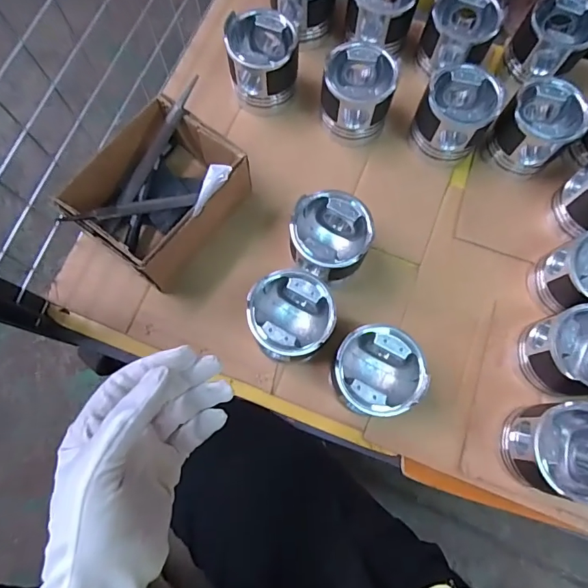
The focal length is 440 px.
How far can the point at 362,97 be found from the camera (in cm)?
57.4

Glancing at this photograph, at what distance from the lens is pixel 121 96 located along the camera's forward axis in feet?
1.944

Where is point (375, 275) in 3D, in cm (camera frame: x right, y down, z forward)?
(11.3, -2.6, 61.0)

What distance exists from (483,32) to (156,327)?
61.9 cm

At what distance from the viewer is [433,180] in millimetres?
638

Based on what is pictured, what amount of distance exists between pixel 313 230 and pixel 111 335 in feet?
0.975

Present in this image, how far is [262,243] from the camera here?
604 millimetres

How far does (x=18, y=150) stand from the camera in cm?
45.9

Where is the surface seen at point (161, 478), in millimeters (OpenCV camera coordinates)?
(-86, 120, 283)

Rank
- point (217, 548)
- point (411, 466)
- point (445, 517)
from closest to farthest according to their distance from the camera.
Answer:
point (217, 548), point (411, 466), point (445, 517)

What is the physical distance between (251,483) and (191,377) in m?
0.273

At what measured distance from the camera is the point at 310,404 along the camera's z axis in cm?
56.2

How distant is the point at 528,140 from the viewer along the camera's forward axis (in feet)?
1.929

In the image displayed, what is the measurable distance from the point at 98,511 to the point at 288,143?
53.7 cm

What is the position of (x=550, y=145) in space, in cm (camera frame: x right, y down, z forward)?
(33.4, -19.3, 56.9)

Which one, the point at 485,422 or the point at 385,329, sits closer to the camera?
the point at 385,329

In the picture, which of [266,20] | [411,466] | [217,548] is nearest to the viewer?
[217,548]

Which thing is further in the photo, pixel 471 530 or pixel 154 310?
pixel 471 530

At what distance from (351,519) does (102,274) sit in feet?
1.394

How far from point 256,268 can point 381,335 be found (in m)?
0.207

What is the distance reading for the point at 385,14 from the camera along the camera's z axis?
2.014 feet

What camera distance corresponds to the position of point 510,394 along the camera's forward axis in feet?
1.850
